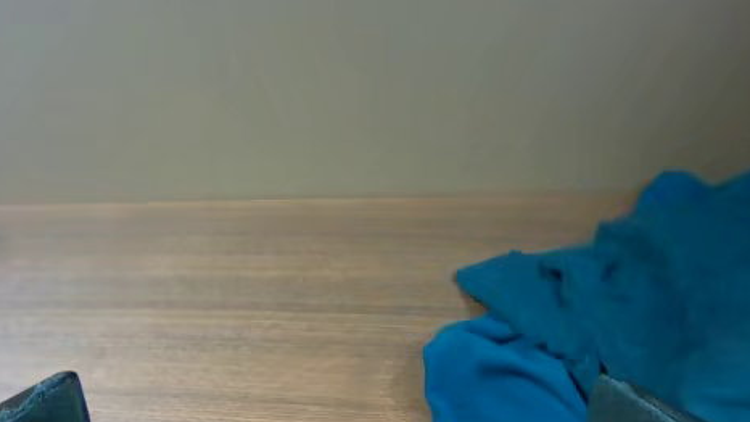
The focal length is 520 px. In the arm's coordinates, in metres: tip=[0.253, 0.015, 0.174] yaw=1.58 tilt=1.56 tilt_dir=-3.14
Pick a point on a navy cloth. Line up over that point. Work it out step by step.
Navy cloth: pixel (710, 298)
Spot straight below the gripper: below the picture
Error right in the picture ~ 0.243 m
Error up in the picture ~ 0.232 m
Picture right, in the arm's axes = (cos(yaw), sin(yaw)) = (cos(1.58), sin(1.58)) = (-0.009, 1.000)
Picture up, in the arm's axes = (-sin(yaw), cos(yaw)) = (-1.000, -0.009)
Move = error right * picture right + error up * picture up = 0.243 * (-0.009, 1.000) + 0.232 * (-1.000, -0.009) = (-0.234, 0.241) m
Target = tip + move = (0.253, 0.015) + (-0.234, 0.241) = (0.019, 0.256) m
Distance to move = sqrt((-0.234)**2 + 0.241**2) = 0.336 m
Already lined up (within 0.02 m)? 0.336 >= 0.02, so no
